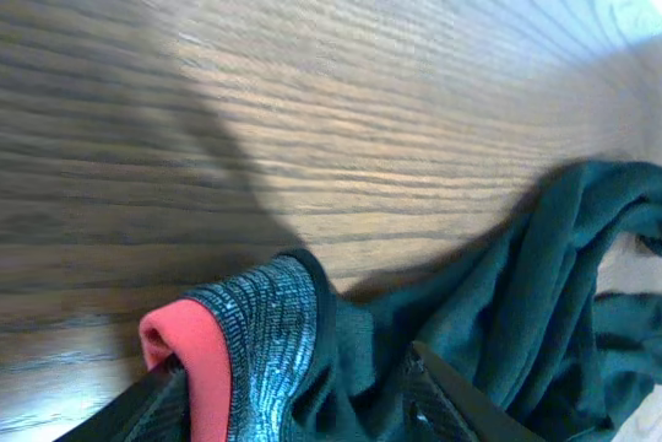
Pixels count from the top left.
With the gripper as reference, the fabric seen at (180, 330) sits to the left.
